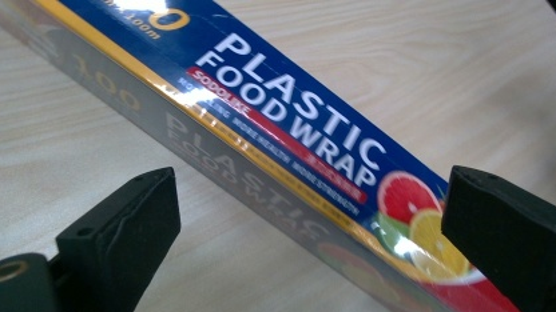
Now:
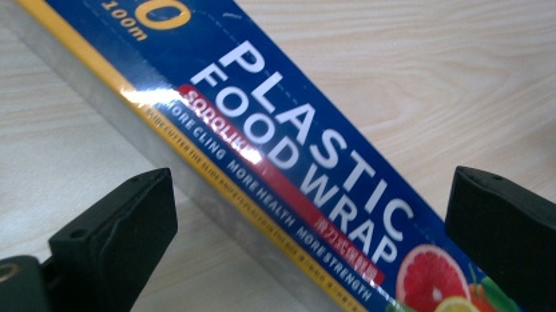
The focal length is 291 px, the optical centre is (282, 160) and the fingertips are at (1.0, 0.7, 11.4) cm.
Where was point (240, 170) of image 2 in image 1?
[243, 125]
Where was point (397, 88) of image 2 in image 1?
[366, 68]
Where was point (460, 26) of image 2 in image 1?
[413, 11]
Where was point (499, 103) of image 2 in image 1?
[458, 72]
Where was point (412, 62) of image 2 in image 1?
[376, 45]
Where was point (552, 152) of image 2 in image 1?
[512, 109]
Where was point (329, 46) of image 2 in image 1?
[302, 40]
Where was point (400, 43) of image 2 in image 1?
[363, 31]
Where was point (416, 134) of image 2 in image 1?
[389, 104]
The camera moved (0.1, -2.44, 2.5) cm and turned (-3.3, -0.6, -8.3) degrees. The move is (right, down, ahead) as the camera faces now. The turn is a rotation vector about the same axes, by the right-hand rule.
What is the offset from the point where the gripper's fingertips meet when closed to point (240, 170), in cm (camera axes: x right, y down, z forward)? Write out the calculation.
In image 1: (243, 125)
Lens distortion: small
Corrected for the turn = (243, 125) rotated by (3.3, 0.6, 8.3) degrees = (252, 103)
Disparity in y = 103 - 170 = -67 px
Pixels from centre = 103 - 160 = -57 px
Depth = (focal length * move down - pixels from centre * move ahead) / disparity = (291 * (-2.44) - (-57) * 2.5) / (-67) = (-710.04 - (-142.5)) / (-67) = -567.54 / (-67) = 8.5 cm
Right of the camera = (x - centre x) * depth / focal length = (240 - 282) * 8.5 / 291 = -1.2 cm
Down from the camera = (y - centre y) * depth / focal length = (170 - 160) * 8.5 / 291 = 0.3 cm
From the fingertips = (right, down, depth) - fingertips = (-1.2, 0.3, 8.5) - (1.0, 0.7, 11.4) = (-2.2, -0.4, -2.9) cm
Would the fingertips close on that exact spot? maybe
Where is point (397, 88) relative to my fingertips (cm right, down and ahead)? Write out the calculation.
In image 1: (366, 68)
Lens distortion: small
Corrected for the turn = (366, 68) rotated by (3.3, 0.6, 8.3) degrees = (385, 63)
Disparity in y = 63 - 88 = -25 px
Pixels from centre = 63 - 160 = -97 px
Depth = (focal length * move down - pixels from centre * move ahead) / disparity = (291 * (-2.44) - (-97) * 2.5) / (-25) = (-710.04 - (-242.5)) / (-25) = -467.54 / (-25) = 18.7 cm
Right of the camera = (x - centre x) * depth / focal length = (397 - 282) * 18.7 / 291 = 7.4 cm
Down from the camera = (y - centre y) * depth / focal length = (88 - 160) * 18.7 / 291 = -4.6 cm
From the fingertips = (right, down, depth) - fingertips = (7.4, -4.6, 18.7) - (1.0, 0.7, 11.4) = (6.4, -5.3, 7.3) cm
Would the fingertips close on that exact spot? no
